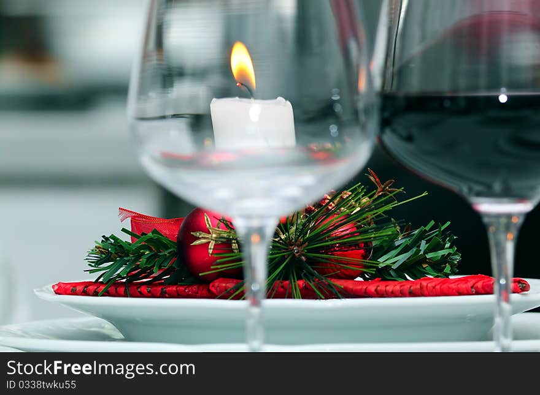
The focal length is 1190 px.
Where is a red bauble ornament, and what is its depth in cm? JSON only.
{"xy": [201, 250], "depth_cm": 55.3}
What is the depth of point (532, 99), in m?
0.445
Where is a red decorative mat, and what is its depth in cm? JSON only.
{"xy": [306, 289], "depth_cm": 53.8}
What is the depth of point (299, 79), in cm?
43.9
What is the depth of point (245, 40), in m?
0.439
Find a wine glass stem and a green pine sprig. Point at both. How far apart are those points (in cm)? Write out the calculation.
Wine glass stem: at (502, 271), depth: about 44.3 cm
Green pine sprig: at (138, 260), depth: about 56.8 cm
Gap in the image plane: about 15.0 cm
Depth gap = 56.8 - 44.3 = 12.5 cm
Total distance = sqrt(gap in the image plane^2 + depth gap^2) = sqrt(15.0^2 + 12.5^2) = 19.5 cm
